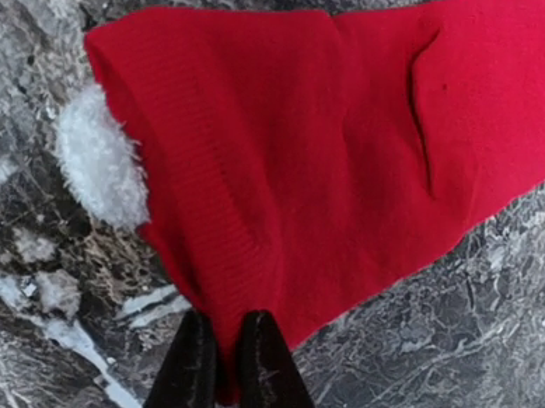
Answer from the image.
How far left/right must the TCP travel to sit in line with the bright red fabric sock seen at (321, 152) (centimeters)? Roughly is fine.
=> 2 centimetres right
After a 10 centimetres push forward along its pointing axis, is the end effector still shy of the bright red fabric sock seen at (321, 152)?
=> no
